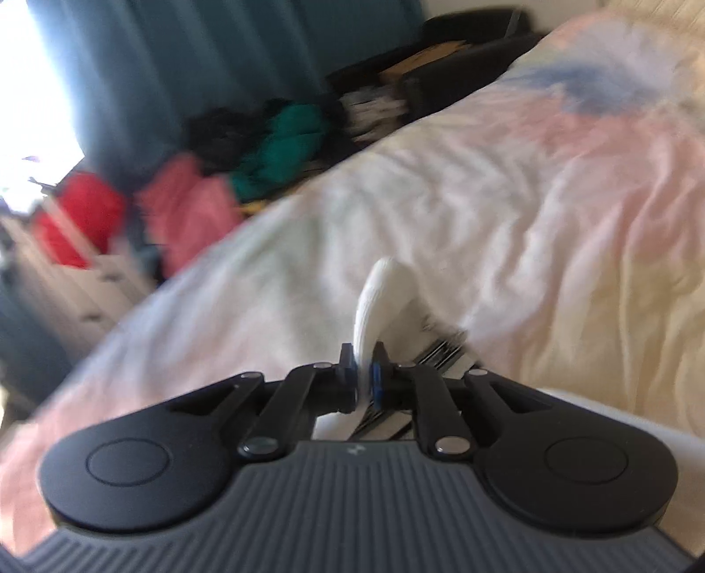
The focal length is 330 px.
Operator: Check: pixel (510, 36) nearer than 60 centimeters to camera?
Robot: no
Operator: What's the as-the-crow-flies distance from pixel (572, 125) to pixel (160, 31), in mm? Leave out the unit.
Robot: 1397
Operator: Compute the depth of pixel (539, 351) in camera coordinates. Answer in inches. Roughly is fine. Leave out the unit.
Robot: 7
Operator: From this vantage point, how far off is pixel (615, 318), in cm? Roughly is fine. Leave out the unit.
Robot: 16
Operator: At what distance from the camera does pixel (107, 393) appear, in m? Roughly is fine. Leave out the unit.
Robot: 0.26
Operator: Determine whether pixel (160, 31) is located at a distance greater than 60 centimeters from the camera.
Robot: yes
